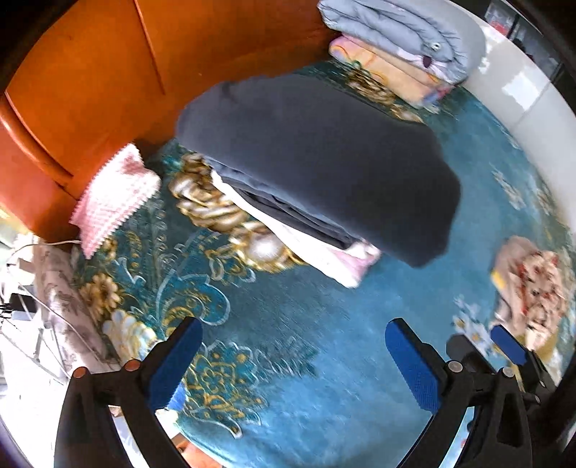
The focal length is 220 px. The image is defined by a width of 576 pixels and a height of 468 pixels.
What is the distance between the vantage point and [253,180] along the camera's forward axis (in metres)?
0.271

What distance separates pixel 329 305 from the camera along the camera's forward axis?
352mm

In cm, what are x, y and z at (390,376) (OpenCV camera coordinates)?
(17.5, 21.9, 31.5)

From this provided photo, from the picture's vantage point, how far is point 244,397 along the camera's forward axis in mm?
297

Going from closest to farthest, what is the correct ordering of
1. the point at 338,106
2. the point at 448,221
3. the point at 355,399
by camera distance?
1. the point at 448,221
2. the point at 338,106
3. the point at 355,399

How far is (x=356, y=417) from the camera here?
11.47 inches

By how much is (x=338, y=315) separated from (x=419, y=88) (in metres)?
0.709

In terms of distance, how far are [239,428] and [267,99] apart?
518 mm

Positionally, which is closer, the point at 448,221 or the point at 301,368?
the point at 448,221

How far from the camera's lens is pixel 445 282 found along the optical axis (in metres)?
0.370

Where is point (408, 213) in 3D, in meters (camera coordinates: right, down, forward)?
(0.120, -0.039, 0.202)

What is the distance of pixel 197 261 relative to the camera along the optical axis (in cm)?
35.9

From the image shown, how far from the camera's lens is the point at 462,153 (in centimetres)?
49.5

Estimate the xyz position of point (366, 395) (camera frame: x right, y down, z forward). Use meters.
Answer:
(0.130, 0.246, 0.305)

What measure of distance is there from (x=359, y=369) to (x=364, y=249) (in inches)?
7.93

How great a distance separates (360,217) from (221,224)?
0.258 m

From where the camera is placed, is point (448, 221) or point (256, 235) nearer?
point (448, 221)

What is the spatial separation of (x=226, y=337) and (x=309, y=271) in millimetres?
175

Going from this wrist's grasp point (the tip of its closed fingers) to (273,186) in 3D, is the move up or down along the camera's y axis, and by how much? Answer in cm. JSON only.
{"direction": "up", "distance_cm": 11.0}

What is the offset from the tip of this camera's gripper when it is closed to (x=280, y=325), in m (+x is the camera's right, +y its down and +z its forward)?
(-0.016, 0.083, 0.208)

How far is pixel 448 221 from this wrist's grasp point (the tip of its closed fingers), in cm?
18.9

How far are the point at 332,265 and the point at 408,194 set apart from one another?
17.1cm

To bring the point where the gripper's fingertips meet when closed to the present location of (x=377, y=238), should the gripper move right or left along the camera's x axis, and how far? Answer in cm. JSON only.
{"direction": "right", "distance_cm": 8.9}

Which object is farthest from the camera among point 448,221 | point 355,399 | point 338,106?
point 355,399

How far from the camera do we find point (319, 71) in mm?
545

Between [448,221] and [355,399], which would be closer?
[448,221]

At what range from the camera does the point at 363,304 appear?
0.354 m
